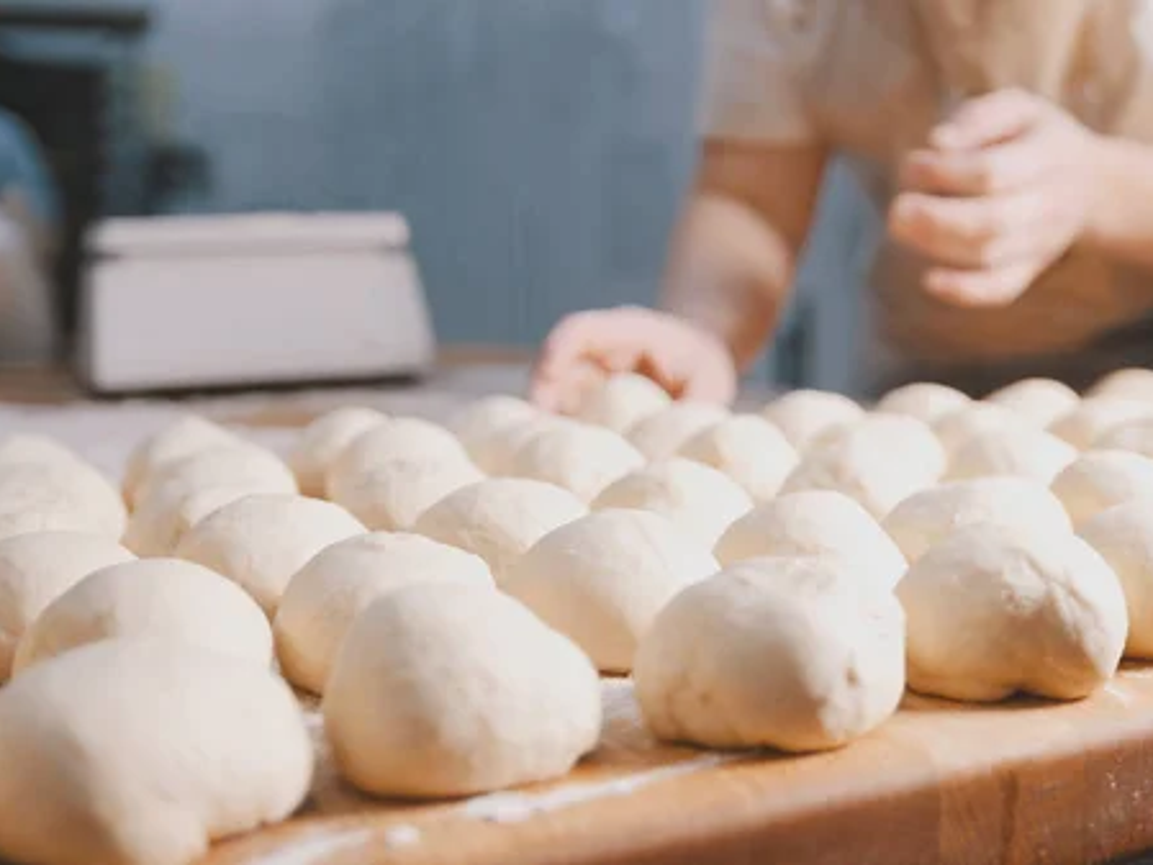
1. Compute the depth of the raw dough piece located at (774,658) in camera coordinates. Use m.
Roughly 0.67 metres.
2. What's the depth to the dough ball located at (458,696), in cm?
About 65 centimetres from the camera.
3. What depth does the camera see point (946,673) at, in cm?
Close to 73 centimetres.
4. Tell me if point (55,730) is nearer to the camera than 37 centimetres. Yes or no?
No.
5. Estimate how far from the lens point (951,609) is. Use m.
It's 0.73 metres away.
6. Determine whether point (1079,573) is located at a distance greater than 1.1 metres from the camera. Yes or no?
No.
